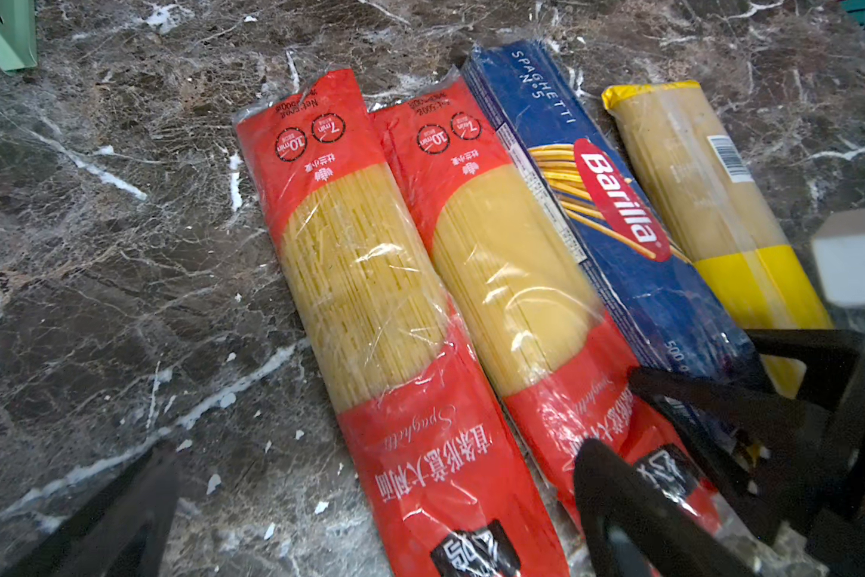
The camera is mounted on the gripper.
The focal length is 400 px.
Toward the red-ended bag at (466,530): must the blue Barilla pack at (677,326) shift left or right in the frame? left
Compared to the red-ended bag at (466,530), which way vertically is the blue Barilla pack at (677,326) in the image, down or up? up
